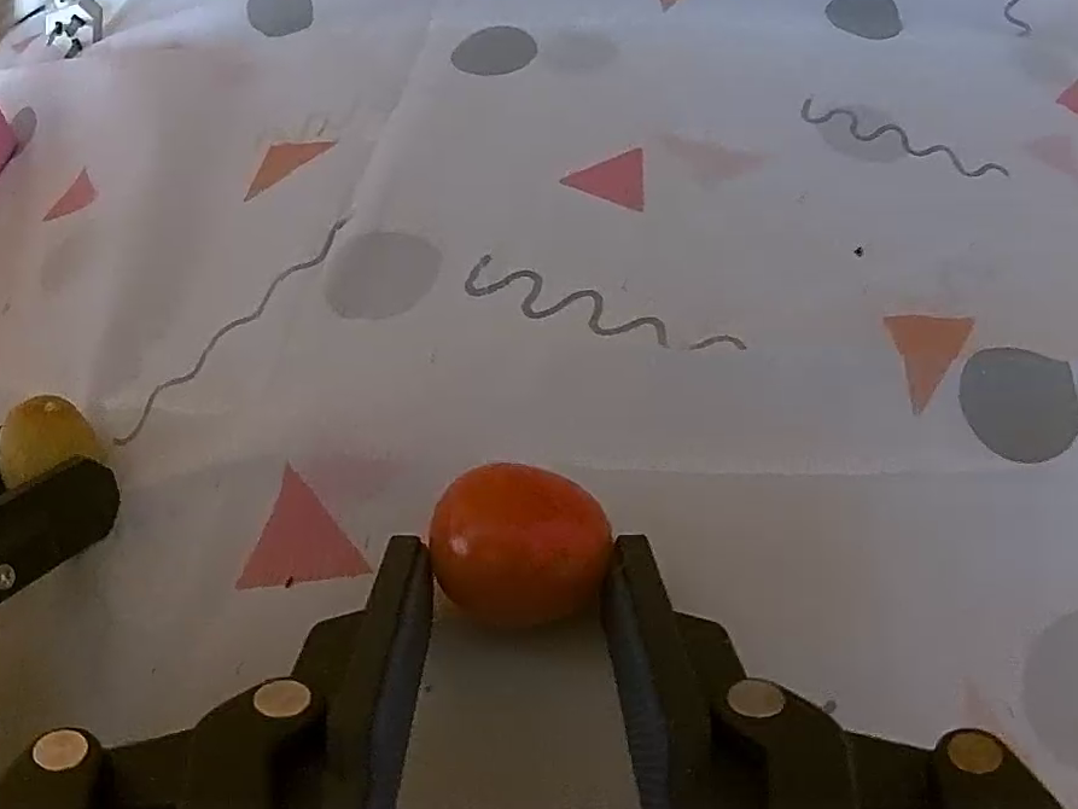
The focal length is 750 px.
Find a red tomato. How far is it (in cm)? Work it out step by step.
Position in the image: (520, 542)
Endpoints: (427, 532), (608, 563)
Size in the image = √((608 − 427)² + (563 − 532)²) = 184 px
Actual size ≈ 2.9 cm
Distance = focal length × actual size / size in the image = 750 × 2.9 / 184 = 11.8 cm
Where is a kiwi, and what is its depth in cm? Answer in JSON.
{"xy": [48, 436], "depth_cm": 13.9}
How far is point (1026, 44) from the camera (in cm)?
21.8
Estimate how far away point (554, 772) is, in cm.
10.4
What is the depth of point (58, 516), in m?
0.124
